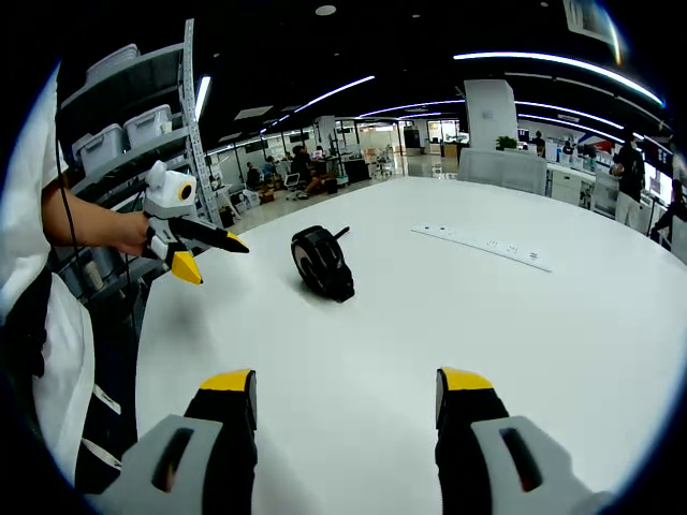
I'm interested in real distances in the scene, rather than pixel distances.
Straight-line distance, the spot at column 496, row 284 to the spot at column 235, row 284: 42.6 centimetres.
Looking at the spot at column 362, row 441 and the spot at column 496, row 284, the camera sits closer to the spot at column 362, row 441.
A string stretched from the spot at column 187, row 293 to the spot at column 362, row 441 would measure 42.7 centimetres.
